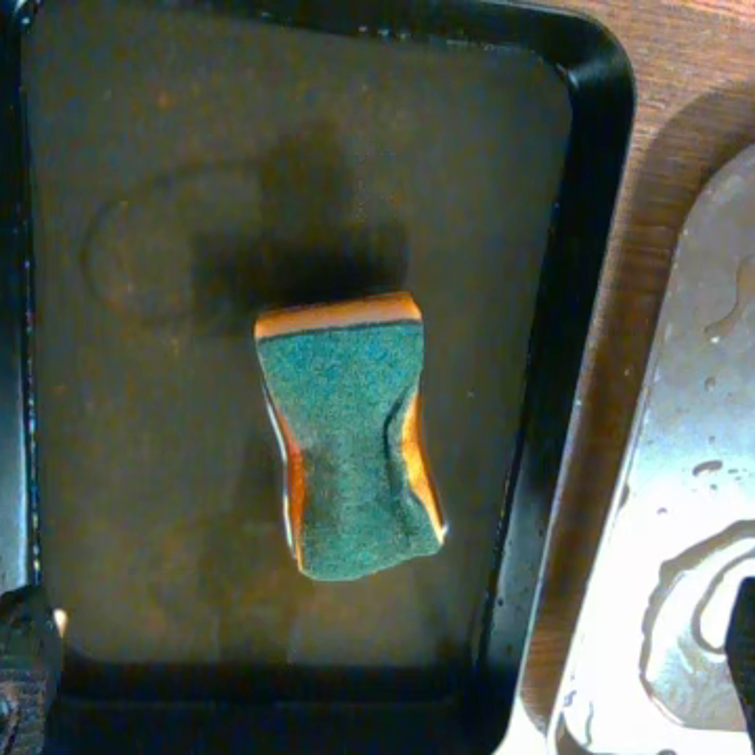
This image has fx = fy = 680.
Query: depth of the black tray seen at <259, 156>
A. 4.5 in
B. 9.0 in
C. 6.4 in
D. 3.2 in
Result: B. 9.0 in
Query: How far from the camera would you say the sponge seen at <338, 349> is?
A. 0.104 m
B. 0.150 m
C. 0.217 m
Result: C. 0.217 m
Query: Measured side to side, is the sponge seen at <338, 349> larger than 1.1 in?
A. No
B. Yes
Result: B. Yes
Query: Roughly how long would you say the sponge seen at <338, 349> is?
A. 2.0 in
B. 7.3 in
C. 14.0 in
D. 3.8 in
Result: D. 3.8 in
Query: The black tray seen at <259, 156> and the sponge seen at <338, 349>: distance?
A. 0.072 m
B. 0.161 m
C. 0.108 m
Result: A. 0.072 m
